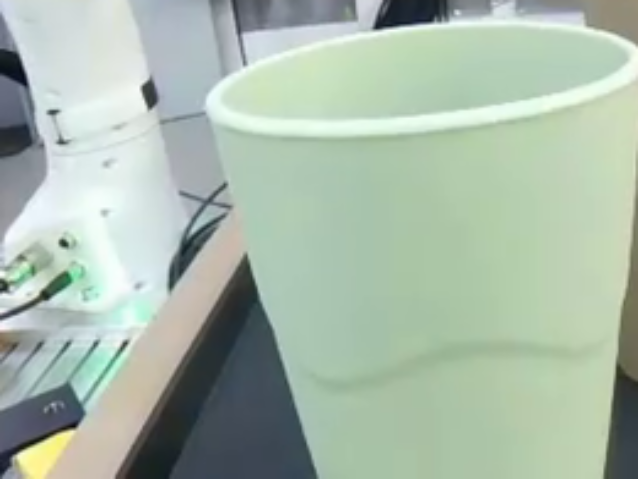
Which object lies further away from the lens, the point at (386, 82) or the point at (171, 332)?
the point at (171, 332)

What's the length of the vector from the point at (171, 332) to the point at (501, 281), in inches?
11.8 in

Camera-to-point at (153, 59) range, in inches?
170.3 in

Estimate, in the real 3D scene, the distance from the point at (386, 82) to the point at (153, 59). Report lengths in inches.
169.8 in

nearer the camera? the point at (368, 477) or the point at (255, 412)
the point at (368, 477)

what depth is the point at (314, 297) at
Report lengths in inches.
6.1 in

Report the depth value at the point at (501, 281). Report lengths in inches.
5.6 in

